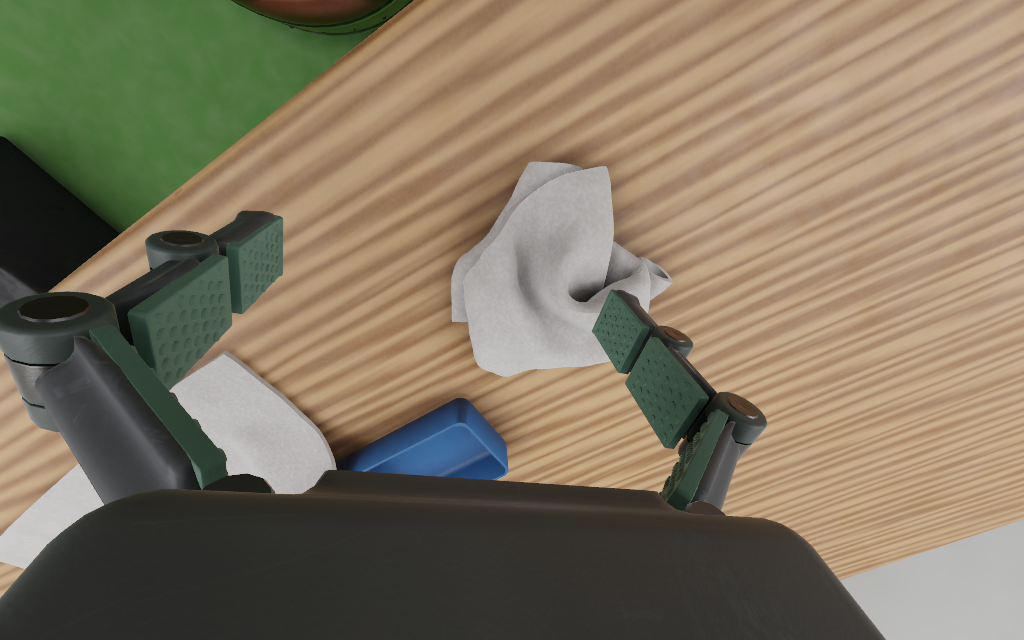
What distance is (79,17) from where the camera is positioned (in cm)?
75.0

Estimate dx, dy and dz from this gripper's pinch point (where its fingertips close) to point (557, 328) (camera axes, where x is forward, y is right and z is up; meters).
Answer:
(0.107, 0.056, -0.023)

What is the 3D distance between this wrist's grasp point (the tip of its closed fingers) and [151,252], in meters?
0.10

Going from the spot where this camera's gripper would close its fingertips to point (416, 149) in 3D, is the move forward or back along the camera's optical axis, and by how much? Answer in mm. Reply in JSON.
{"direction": "forward", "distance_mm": 74}

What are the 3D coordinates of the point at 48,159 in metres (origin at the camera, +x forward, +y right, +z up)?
(0.865, -1.042, 0.361)

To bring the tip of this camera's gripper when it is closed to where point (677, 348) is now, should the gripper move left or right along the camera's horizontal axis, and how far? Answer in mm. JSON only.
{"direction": "right", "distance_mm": 86}

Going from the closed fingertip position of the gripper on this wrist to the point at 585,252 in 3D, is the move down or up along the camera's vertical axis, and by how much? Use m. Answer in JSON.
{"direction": "up", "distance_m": 0.024}

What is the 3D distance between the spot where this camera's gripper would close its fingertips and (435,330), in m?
0.15

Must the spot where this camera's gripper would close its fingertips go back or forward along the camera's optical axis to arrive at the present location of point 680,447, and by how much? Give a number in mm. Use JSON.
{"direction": "back", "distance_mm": 37}

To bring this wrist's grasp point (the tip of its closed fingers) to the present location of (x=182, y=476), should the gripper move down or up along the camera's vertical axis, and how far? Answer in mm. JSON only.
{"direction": "down", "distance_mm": 41}

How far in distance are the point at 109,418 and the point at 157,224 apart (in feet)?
0.86

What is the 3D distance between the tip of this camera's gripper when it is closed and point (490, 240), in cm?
9.4

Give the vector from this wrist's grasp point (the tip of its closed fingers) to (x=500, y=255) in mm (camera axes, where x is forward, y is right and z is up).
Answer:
(63, 16, 22)

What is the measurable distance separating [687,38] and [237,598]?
0.969 ft

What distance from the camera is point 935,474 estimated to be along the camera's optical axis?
0.46 meters

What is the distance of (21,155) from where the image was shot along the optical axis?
2.773 feet

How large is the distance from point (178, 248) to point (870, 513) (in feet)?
2.39

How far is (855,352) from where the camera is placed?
14.01 inches

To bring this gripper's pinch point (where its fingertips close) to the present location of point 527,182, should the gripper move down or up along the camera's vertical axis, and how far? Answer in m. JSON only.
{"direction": "up", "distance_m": 0.068}

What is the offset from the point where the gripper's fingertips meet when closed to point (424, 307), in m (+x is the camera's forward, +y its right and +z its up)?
(0.130, -0.045, -0.007)
